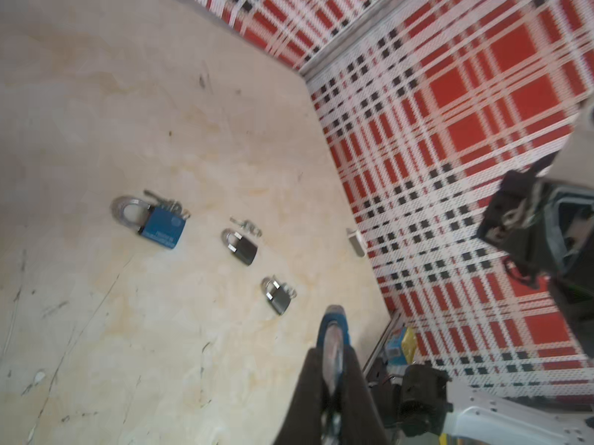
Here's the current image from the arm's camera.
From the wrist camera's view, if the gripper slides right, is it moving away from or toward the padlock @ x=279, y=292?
away from

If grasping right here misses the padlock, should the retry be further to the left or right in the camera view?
left

